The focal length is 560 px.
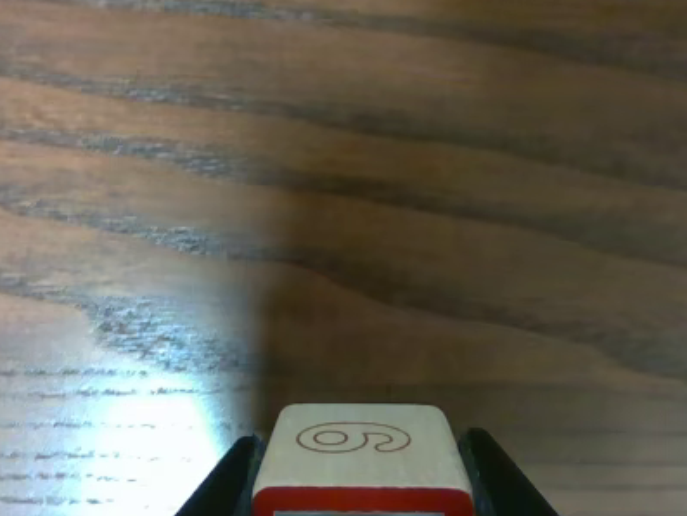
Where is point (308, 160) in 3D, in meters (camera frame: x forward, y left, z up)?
(0.098, 0.006, 0.017)

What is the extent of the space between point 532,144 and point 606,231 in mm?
20

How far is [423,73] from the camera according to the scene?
0.10 meters

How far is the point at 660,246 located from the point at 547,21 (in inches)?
1.73

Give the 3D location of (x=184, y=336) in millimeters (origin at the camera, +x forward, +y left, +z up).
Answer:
(101, 29, -14)

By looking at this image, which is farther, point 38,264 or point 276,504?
point 38,264

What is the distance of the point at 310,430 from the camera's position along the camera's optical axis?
0.294ft

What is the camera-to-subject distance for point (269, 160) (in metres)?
0.10

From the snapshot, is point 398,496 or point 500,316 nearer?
point 398,496

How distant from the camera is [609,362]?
0.10 metres

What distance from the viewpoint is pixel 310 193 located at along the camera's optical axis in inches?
3.87

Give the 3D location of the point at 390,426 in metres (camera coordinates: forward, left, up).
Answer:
(0.092, -0.008, -0.028)

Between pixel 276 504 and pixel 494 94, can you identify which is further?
pixel 494 94

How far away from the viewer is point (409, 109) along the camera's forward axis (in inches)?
3.80

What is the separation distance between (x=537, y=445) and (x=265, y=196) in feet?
0.22

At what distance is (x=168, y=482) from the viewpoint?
10.4 centimetres

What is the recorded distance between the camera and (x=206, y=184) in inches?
3.86

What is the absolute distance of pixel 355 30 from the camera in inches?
3.74

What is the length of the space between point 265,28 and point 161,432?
74 millimetres

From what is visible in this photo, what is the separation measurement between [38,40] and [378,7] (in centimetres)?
5.7

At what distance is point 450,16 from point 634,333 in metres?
0.07
